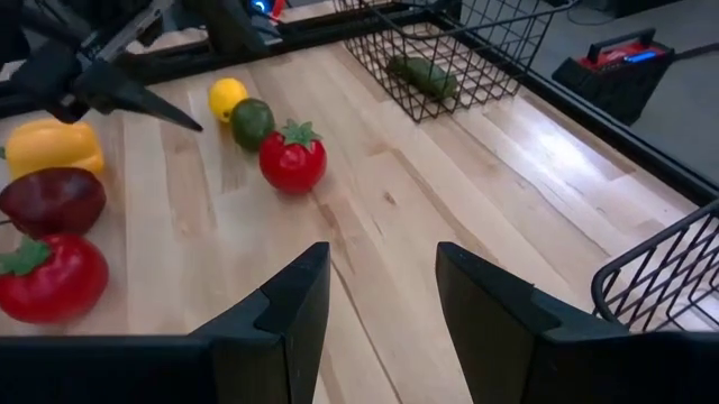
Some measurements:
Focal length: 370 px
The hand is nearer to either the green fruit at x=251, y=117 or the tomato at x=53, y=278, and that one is the tomato.
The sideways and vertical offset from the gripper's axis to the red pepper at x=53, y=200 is 284 mm left and 60 mm down.
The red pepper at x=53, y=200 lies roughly 358 mm from the fingertips.
